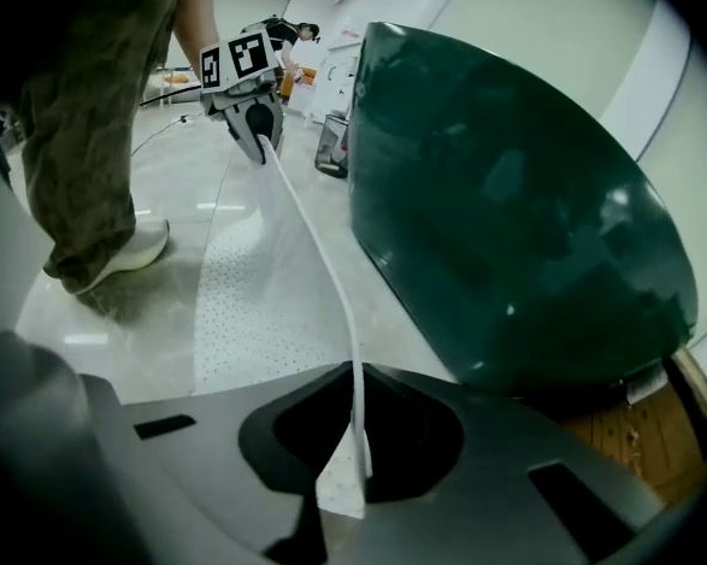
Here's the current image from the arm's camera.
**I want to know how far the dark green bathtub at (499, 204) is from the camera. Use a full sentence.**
The z-distance from the camera to the dark green bathtub at (499, 204) is 0.231 metres.

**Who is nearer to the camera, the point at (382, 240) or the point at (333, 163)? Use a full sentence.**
In the depth comparison of the point at (382, 240) and the point at (333, 163), the closer one is the point at (382, 240).

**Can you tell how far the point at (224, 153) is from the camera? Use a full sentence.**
Relative to the camera, the point at (224, 153) sits at a depth of 0.656 metres.

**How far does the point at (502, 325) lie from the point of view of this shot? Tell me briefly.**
The depth at the point at (502, 325) is 0.286 metres.

